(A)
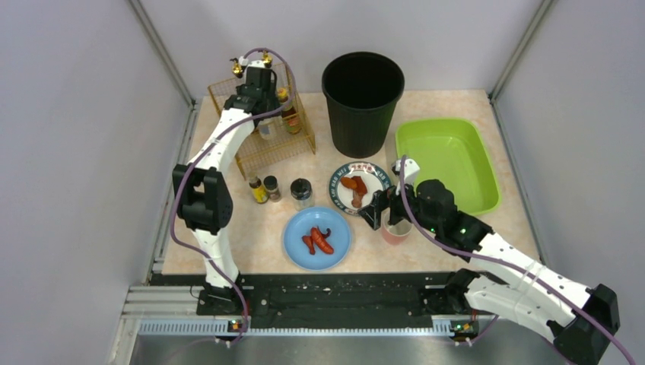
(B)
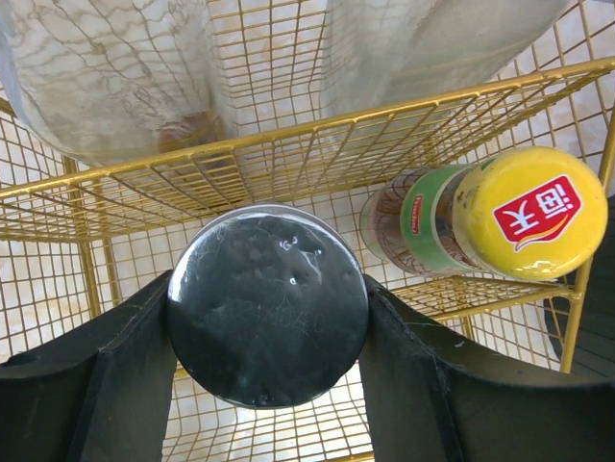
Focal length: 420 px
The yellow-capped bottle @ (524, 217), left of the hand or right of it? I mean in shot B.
right
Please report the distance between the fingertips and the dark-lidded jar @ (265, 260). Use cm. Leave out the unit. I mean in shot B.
4.0
